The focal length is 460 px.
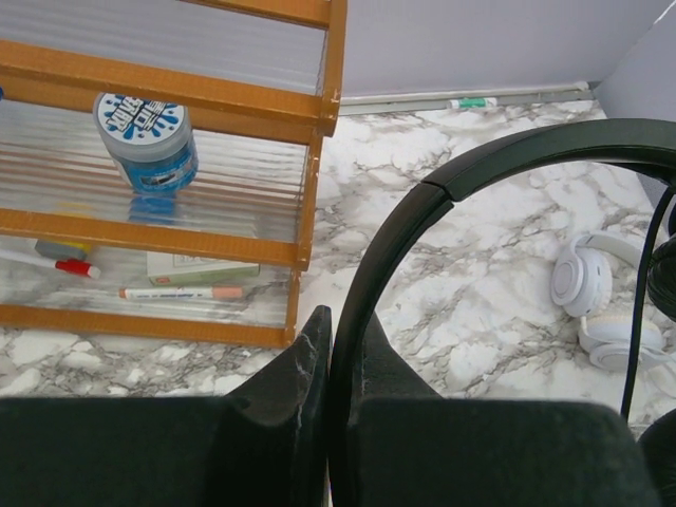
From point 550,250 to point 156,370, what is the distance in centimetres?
52.0

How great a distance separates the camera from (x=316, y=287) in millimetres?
548

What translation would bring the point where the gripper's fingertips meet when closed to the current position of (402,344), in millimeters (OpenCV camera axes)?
(74, 88, 388)

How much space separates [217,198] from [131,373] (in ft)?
0.704

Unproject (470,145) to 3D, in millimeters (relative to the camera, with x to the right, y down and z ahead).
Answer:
(199, -162, 672)

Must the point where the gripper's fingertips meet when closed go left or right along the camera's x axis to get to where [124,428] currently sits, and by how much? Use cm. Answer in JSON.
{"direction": "left", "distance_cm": 1.8}

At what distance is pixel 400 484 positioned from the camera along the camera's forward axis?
0.029 m

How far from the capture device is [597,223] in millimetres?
653

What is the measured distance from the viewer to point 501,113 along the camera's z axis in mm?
708

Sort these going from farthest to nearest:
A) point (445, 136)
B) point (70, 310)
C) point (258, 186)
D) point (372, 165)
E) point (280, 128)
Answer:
point (445, 136) → point (372, 165) → point (258, 186) → point (70, 310) → point (280, 128)

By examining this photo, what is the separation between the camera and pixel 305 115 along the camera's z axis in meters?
0.279

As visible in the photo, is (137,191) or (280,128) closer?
(137,191)

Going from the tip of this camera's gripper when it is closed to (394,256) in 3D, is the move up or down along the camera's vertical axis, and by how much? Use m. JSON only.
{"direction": "up", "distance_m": 0.020}

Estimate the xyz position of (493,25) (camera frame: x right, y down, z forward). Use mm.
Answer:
(212, -309, 607)

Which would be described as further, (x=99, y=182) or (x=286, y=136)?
(x=99, y=182)

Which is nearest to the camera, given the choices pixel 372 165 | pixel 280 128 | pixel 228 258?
pixel 228 258

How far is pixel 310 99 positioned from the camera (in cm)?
28.4

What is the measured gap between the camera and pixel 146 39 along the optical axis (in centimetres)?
32.5

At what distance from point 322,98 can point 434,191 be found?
197 millimetres

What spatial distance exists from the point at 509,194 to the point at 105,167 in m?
0.517

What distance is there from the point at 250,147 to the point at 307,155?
7.82 inches

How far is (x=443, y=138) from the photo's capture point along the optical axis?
0.668m

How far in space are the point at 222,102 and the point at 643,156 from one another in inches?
9.27

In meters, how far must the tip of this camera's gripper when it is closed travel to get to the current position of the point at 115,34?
0.274

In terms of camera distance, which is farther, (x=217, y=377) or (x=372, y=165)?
(x=372, y=165)

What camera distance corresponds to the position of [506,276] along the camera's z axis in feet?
1.950

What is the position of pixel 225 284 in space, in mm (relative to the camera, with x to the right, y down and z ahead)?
(-121, 34, 506)
